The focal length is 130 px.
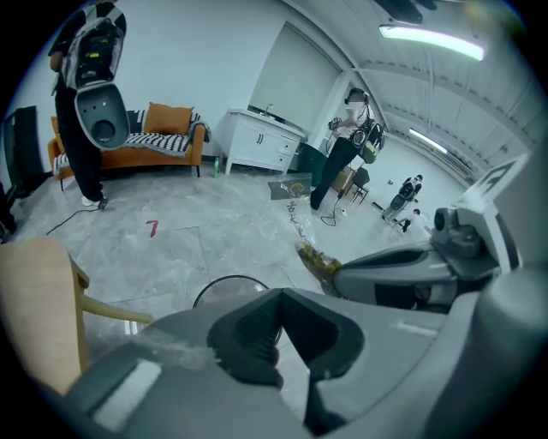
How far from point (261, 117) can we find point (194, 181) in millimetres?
1003

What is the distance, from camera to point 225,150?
1427 millimetres

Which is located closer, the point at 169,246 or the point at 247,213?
the point at 169,246

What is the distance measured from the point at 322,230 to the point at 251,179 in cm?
107.4

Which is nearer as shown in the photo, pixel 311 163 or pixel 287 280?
pixel 287 280

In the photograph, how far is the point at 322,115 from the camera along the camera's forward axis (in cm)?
205.3

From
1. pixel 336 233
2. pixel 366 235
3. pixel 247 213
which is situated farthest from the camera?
pixel 366 235

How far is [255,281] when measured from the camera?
363 millimetres

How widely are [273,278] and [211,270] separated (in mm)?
326

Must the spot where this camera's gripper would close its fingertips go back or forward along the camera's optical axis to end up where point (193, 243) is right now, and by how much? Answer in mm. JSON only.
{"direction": "forward", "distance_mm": 536}

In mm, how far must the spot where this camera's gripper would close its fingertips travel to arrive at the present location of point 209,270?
608

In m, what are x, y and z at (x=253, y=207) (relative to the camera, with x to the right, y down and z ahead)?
(-0.228, -0.146, 1.125)

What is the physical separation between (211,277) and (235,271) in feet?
0.394

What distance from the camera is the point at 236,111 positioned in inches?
43.51

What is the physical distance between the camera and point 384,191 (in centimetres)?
359.8

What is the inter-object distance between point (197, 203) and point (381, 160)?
203.72 inches

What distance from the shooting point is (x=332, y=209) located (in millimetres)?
1837

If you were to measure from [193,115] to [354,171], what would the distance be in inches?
123.73

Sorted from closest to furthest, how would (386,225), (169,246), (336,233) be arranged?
(169,246) < (336,233) < (386,225)

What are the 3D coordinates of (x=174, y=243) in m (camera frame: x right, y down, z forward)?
(-0.578, 0.103, 0.597)

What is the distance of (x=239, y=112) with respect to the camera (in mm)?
1071

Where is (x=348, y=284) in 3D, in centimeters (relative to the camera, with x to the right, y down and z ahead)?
(6.5, 5.6, 10.7)

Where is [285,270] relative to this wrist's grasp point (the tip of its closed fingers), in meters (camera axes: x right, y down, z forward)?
(0.032, 0.222, 0.636)

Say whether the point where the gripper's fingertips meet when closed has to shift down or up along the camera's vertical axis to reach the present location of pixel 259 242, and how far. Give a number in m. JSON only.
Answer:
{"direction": "down", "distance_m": 0.065}

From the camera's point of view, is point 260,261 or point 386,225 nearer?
point 260,261

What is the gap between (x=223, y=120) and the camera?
1.354m

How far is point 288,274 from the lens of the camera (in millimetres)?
730
